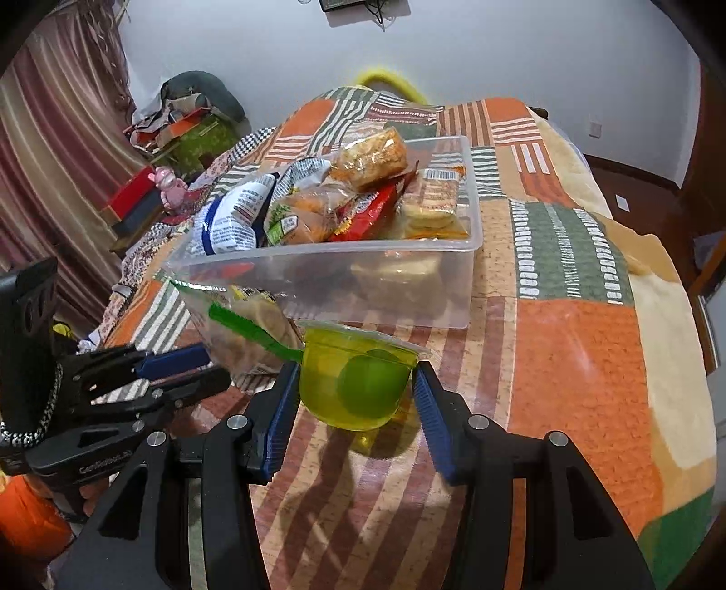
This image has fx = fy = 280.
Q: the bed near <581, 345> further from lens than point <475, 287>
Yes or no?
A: No
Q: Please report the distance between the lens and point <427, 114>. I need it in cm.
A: Looks like 60.5 cm.
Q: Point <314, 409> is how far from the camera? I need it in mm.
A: 115 mm, roughly.
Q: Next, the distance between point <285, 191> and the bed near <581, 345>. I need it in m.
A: That's roughly 0.247 m.
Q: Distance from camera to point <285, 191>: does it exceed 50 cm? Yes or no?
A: No
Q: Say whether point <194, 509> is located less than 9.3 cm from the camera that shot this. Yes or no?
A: No
